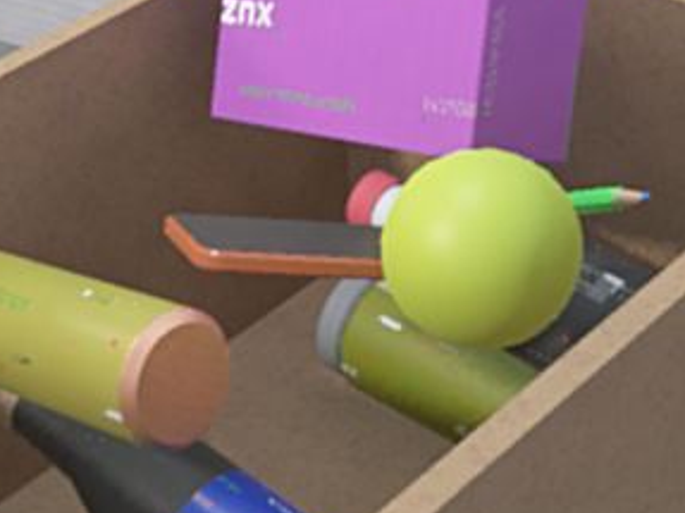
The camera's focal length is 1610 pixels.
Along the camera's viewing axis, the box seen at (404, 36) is 63.8 cm out.
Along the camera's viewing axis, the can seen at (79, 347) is 58.2 cm out.
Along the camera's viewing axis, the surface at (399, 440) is 79.4 cm out.
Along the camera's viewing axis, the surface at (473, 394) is 74.5 cm out.
